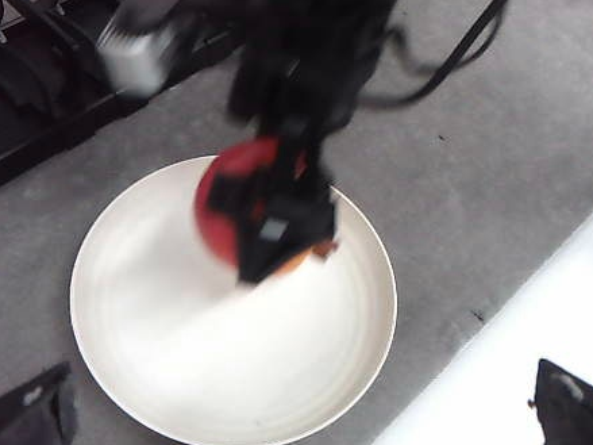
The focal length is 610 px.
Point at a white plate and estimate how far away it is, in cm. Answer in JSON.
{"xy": [224, 364], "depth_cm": 37.7}
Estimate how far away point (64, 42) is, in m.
0.396
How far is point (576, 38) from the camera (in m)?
0.609
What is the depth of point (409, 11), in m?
0.589
